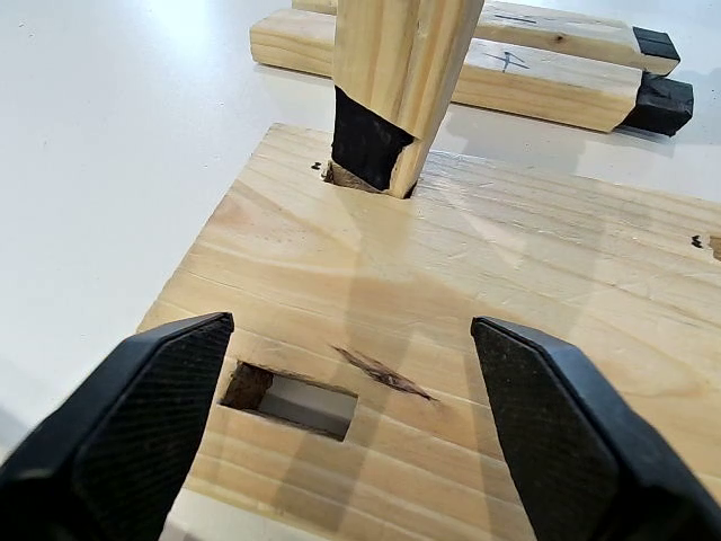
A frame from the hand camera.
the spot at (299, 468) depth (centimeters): 10
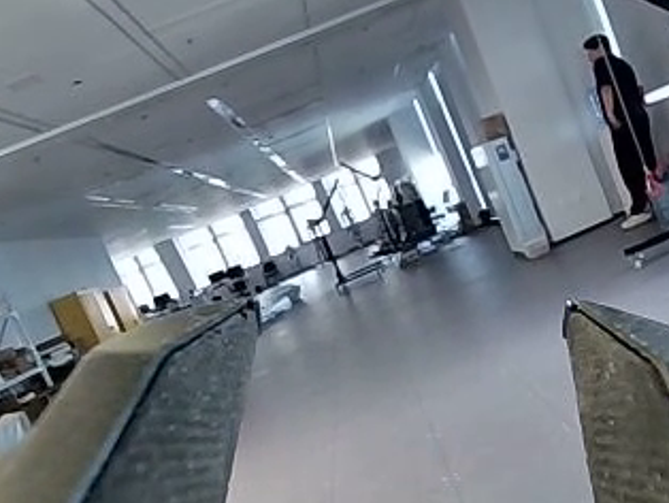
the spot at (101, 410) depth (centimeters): 7
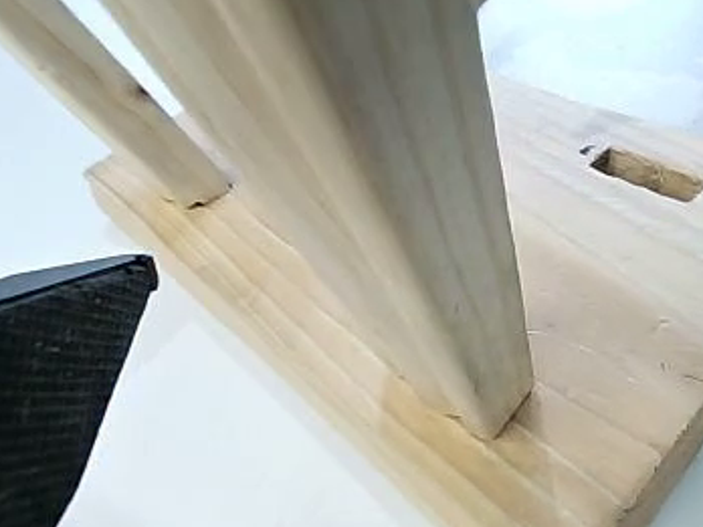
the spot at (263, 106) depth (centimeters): 7
